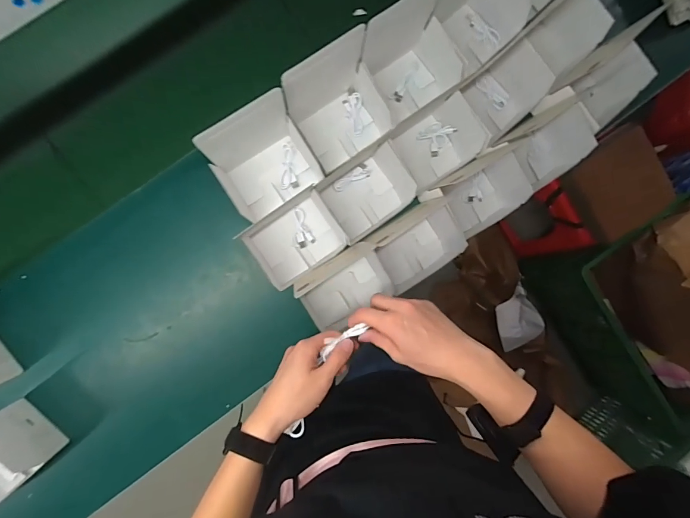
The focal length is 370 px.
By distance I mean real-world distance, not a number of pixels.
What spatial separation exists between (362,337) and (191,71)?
0.653m

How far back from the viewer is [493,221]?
0.736m

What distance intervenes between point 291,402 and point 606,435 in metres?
1.582

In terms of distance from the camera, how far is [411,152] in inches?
28.73

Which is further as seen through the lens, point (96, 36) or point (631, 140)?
point (631, 140)

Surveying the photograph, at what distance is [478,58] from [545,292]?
3.303ft

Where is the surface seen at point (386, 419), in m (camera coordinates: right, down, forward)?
(0.058, 0.227, 0.518)

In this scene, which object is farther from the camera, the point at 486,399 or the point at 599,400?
the point at 599,400

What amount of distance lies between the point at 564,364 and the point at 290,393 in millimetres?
1484

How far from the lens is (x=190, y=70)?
0.756 m

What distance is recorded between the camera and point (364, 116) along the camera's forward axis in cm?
70.1

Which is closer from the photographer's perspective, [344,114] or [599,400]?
[344,114]

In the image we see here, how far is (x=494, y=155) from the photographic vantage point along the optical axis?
0.626 m

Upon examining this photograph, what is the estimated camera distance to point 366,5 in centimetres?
71.2

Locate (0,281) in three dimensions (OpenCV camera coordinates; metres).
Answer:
(-0.627, 0.042, 0.668)

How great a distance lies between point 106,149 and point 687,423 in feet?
6.305

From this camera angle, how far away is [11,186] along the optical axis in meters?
0.677

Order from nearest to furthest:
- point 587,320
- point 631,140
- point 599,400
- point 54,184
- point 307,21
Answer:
point 54,184 → point 307,21 → point 631,140 → point 587,320 → point 599,400

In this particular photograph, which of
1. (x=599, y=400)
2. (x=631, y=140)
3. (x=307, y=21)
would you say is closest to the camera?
(x=307, y=21)

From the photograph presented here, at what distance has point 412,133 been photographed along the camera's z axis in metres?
0.718

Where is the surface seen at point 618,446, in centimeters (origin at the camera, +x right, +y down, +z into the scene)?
(107.2, 73.6, 143.8)

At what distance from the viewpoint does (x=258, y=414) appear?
0.423 metres

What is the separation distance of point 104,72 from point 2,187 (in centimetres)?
28.4
